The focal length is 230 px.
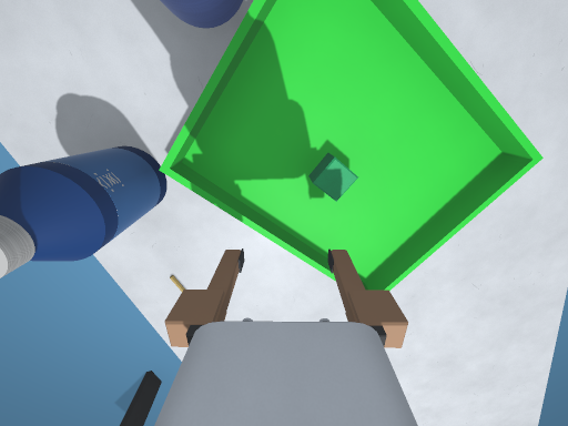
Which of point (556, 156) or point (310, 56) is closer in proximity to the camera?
point (310, 56)

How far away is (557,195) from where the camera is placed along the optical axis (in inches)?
9.81

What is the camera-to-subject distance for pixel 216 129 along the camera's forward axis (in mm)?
204

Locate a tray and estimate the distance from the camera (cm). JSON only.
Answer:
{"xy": [359, 113], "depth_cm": 20.4}

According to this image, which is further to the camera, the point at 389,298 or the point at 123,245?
the point at 123,245

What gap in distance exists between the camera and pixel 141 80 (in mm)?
190

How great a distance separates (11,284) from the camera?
1205 mm

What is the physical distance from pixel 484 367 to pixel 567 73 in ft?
1.361

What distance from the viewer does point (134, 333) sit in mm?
1383

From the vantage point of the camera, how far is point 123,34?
177 mm

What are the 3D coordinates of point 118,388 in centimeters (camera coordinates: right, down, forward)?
(-116.0, 123.0, 158.5)

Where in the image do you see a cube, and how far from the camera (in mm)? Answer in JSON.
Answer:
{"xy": [332, 176], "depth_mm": 197}

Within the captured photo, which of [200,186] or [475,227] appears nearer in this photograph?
[200,186]

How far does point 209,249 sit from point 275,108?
0.164 m

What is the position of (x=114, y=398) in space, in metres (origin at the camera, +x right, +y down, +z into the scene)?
(-1.215, 1.334, 1.628)

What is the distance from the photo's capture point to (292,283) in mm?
281

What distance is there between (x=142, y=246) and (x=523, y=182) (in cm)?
41.8

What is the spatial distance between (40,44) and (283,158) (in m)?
0.210

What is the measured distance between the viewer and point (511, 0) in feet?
0.588

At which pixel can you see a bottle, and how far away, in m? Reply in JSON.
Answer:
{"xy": [74, 204], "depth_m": 0.129}
